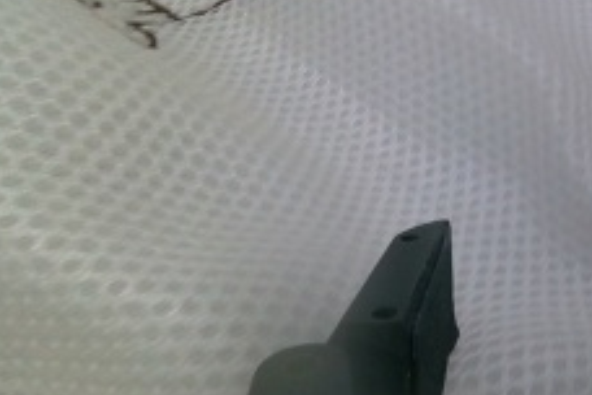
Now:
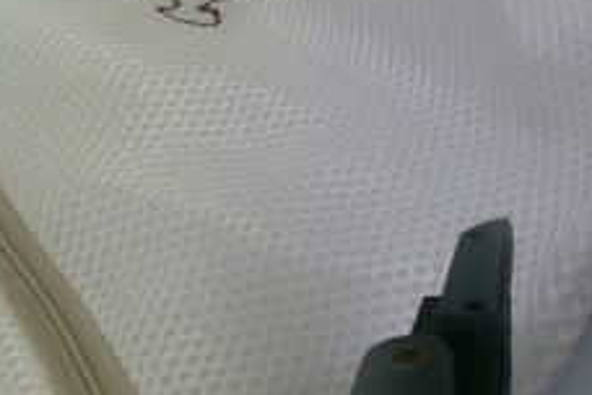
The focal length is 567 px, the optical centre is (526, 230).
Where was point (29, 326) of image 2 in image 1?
out of view
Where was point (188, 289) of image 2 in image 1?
out of view
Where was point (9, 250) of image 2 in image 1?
out of view
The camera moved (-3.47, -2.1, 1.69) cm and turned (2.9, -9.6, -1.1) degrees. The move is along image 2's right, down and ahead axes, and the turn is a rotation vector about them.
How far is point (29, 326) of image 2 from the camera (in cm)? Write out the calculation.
Same point in image 1: out of view, so can't triangulate
Depth ≈ 12.6 cm
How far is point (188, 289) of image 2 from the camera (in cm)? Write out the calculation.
Same point in image 1: out of view, so can't triangulate
Depth ≈ 12.1 cm
